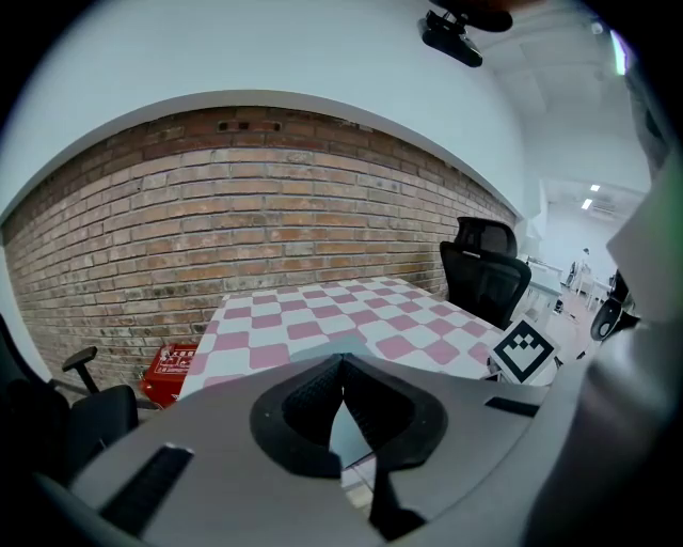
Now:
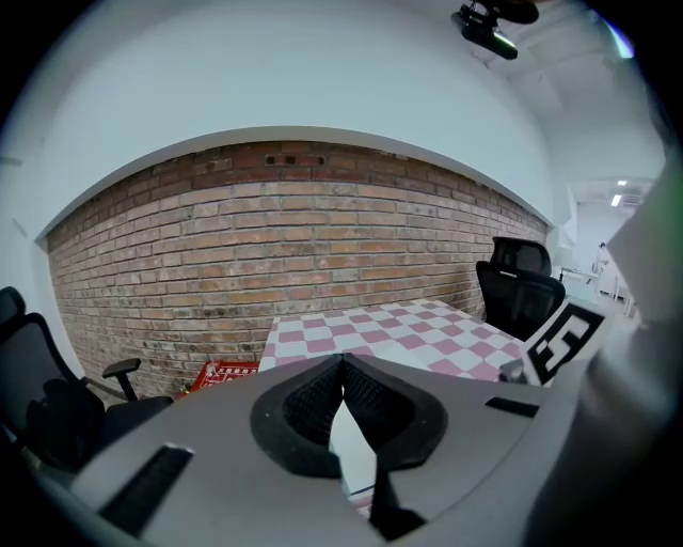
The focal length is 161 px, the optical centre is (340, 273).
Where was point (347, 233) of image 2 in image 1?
[301, 203]
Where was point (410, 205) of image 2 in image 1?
[372, 178]
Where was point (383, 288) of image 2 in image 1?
[341, 264]
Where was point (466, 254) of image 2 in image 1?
[431, 234]
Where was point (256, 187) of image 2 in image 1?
[206, 154]
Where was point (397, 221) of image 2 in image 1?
[357, 194]
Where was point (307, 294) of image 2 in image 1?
[259, 269]
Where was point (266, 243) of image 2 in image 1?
[213, 213]
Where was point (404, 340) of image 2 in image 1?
[357, 315]
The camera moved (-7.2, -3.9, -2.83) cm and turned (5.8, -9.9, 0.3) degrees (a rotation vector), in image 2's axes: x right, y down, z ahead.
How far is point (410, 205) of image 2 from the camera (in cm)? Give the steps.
Same point in image 1: (372, 178)
Lens distortion: too large to triangulate
Depth ≈ 67.7 cm
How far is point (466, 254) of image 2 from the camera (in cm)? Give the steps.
Same point in image 1: (431, 234)
Lens distortion: too large to triangulate
Depth ≈ 82.4 cm
